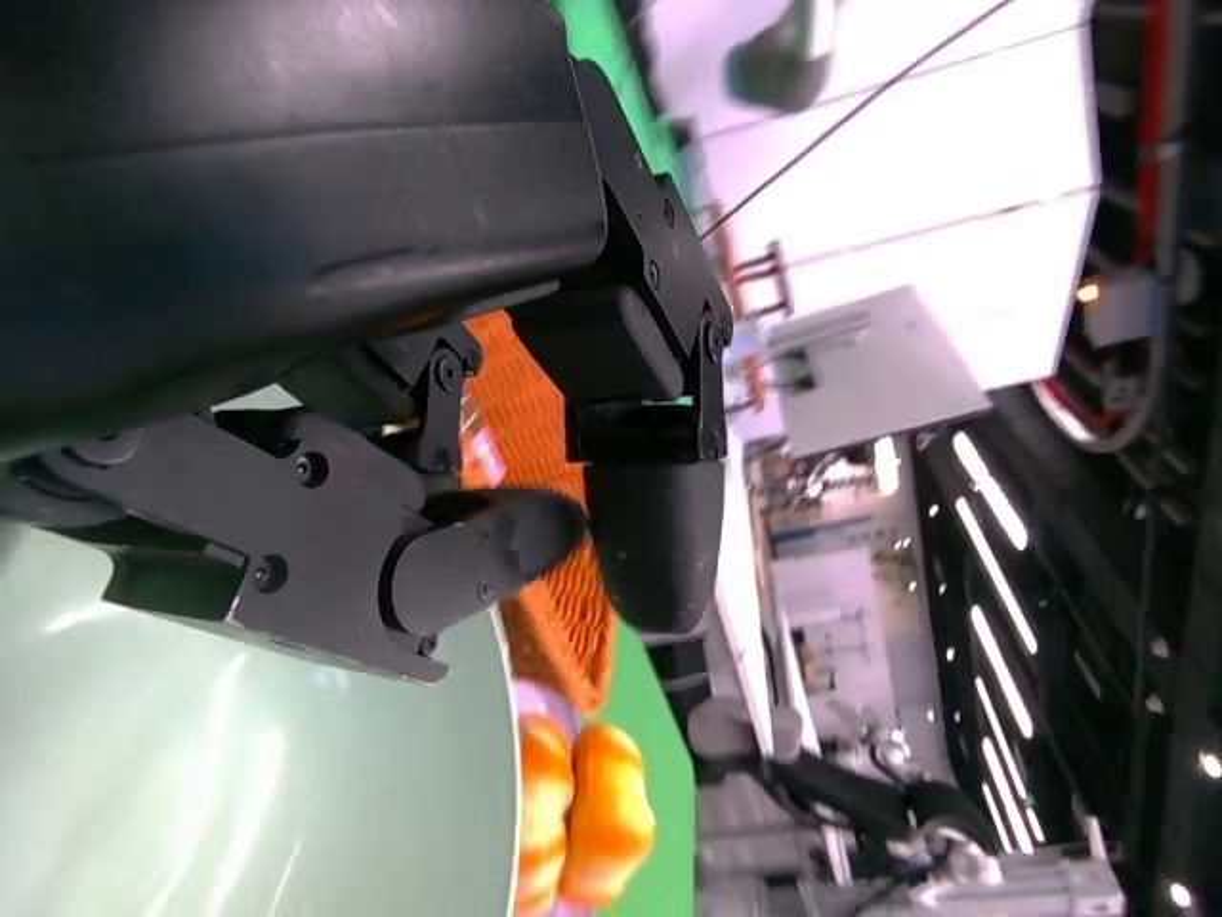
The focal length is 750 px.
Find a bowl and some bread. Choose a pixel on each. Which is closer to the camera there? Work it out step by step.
Bowl: at (231, 767), depth ≈ 25.5 cm
Bread: at (583, 812), depth ≈ 41.8 cm
Depths: 25.5 < 41.8
Closer: bowl
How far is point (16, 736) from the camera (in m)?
0.194
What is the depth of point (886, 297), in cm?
167.1
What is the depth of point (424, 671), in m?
0.106
